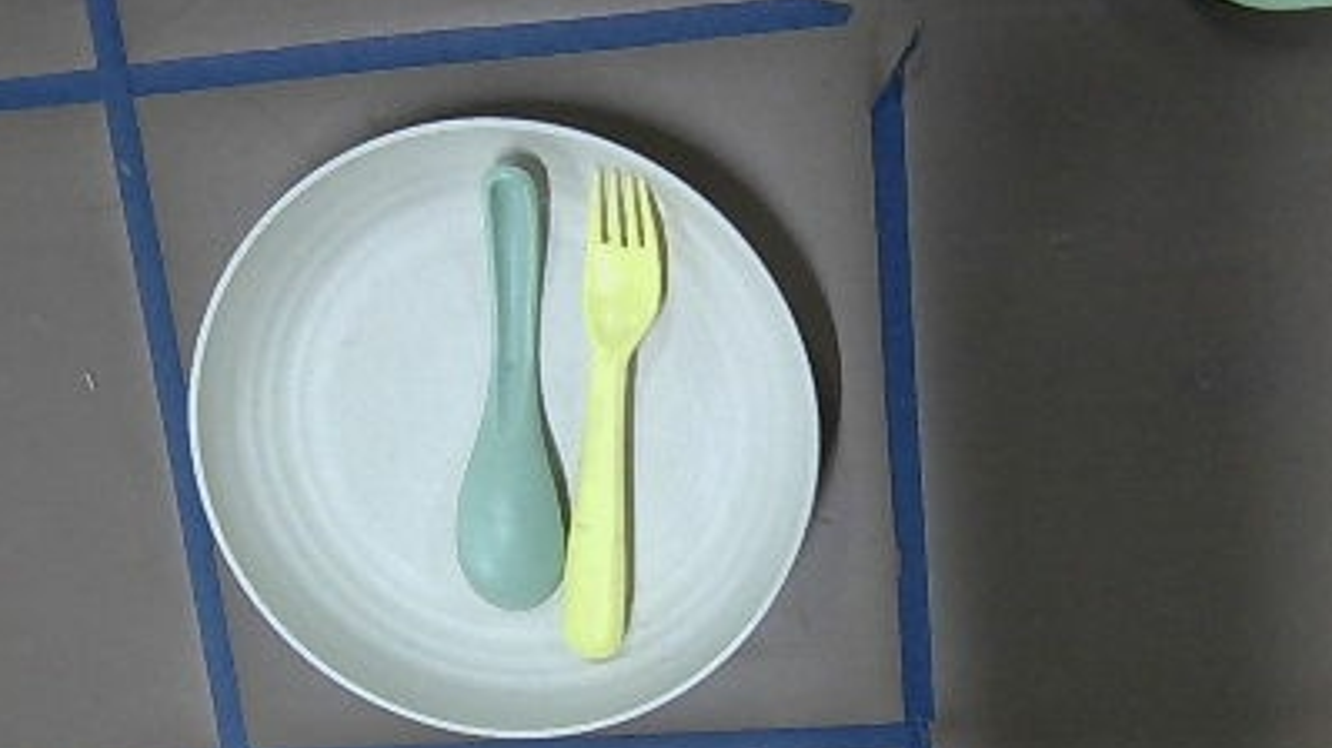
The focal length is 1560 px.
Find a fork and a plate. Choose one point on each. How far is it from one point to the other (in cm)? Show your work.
Fork: pixel (619, 295), depth ≈ 47.9 cm
Plate: pixel (345, 335), depth ≈ 50.7 cm
Difference across the image ≈ 9.1 cm
Depth difference = 50.7 − 47.9 = 2.8 cm
Straight-line distance = √(difference across the image² + depth difference²) = √(9.1² + 2.8²) = 9.5 cm
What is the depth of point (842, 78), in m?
0.472
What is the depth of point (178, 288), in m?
0.512
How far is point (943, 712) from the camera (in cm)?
52.8
